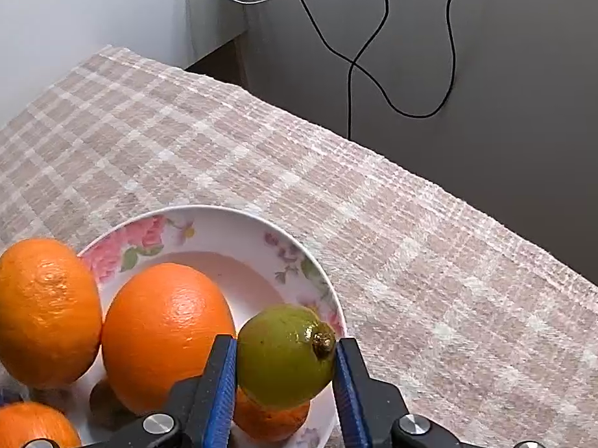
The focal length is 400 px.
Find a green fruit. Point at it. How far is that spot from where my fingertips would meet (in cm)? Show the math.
Where the fingertips would meet: at (284, 358), depth ≈ 12.9 cm
Green fruit: at (287, 348), depth ≈ 10.9 cm
Forward = object depth - fingertip depth = 10.9 - 12.9 = -2.0 cm
Right of the fingertips ≈ 0.1 cm
Down from the fingertips ≈ -0.8 cm
Distance = √(forward² + right² + down²) = √((-2.0)² + 0.1² + (-0.8)²) = 2.2 cm
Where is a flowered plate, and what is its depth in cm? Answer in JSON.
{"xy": [258, 263], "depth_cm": 22.3}
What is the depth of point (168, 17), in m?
0.517
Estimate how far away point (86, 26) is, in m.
0.422
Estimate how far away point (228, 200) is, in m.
0.279
